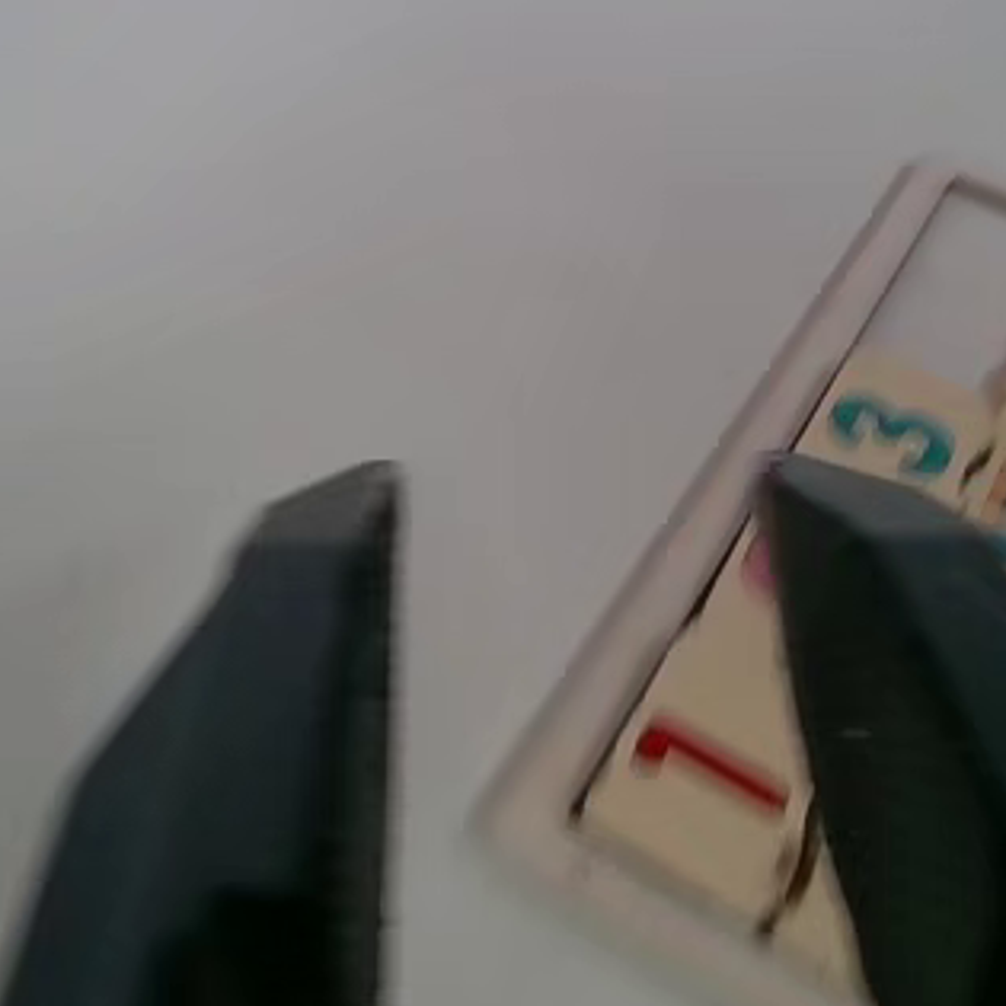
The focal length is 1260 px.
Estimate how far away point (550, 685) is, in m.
0.180
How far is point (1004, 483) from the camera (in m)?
0.212
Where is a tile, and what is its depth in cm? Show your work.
Pixel: (892, 419)
Edge pixels: (825, 398), (980, 450)
Apparent size = sqrt((980 - 825)^2 + (450 - 398)^2) = 163 px
True size ≈ 2.7 cm
Depth = focal length * true size / apparent size = 1260 * 2.7 / 163 = 20.9 cm
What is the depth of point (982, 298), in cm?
25.2
